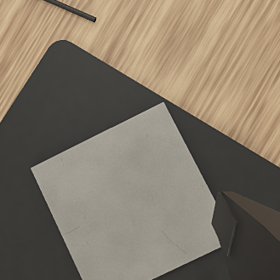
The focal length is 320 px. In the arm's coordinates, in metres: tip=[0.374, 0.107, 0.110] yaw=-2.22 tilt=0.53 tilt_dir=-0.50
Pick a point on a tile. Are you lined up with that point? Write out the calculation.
Tile: pixel (129, 203)
Where the gripper would land: (108, 195)
Offset right in the picture ≈ 0.013 m
Offset up in the picture ≈ -0.005 m
Picture right, in the arm's axes = (cos(yaw), sin(yaw)) = (cos(-2.22), sin(-2.22)) = (-0.605, -0.797)
Picture up, in the arm's axes = (-sin(yaw), cos(yaw)) = (0.797, -0.605)
Move = offset right · picture right + offset up · picture up = 0.013 · (-0.605, -0.797) + (-0.005) · (0.797, -0.605) = (-0.012, -0.007) m
Target = tip + move = (0.374, 0.107) + (-0.012, -0.007) = (0.362, 0.100) m
Distance to move = √((-0.012)² + (-0.007)²) = 0.014 m
Lined up (within 0.02 m)? 0.014 < 0.02, so yes
